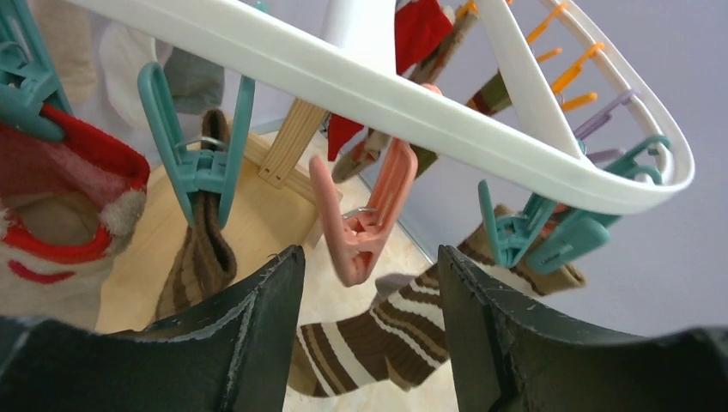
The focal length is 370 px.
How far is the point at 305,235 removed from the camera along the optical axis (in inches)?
23.82

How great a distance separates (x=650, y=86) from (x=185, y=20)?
59.8 centimetres

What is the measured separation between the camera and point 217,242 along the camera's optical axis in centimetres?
12.5

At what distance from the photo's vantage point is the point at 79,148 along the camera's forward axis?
0.420 feet

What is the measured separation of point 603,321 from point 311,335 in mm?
563

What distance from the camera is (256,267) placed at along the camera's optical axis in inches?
21.00

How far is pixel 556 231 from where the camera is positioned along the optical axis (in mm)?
177

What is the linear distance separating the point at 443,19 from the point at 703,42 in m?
0.354

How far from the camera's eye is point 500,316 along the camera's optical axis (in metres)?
0.080

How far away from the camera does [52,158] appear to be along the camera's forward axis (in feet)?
0.411

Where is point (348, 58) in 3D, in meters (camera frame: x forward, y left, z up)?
(0.094, 0.006, 0.037)

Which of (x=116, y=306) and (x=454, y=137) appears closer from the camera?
(x=454, y=137)

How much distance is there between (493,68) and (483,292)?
592 mm

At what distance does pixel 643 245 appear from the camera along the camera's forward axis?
0.571m

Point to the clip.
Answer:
(369, 223)

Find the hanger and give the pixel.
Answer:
[360, 94]

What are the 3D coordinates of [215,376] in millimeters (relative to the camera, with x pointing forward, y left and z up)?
(62, 26, -29)

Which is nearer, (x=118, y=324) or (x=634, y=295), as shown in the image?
(x=118, y=324)

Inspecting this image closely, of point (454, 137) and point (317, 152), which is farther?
point (317, 152)
